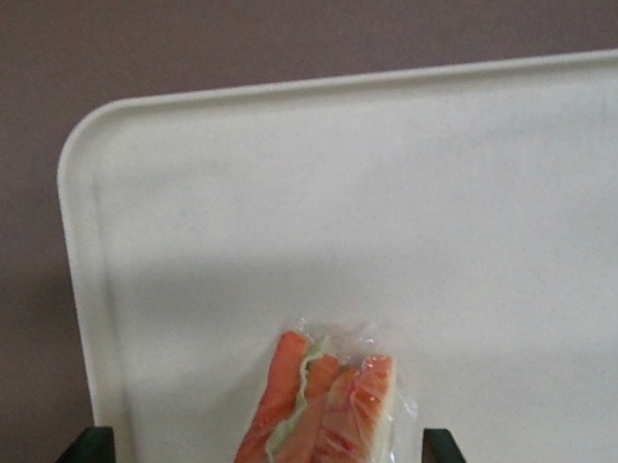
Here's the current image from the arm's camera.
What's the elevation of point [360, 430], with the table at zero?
Relative to the table, the height of point [360, 430] is 50 mm.
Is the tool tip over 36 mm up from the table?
yes
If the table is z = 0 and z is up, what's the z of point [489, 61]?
Measured up from the table, point [489, 61] is at 0 mm.
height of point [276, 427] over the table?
Measured up from the table, point [276, 427] is at 43 mm.
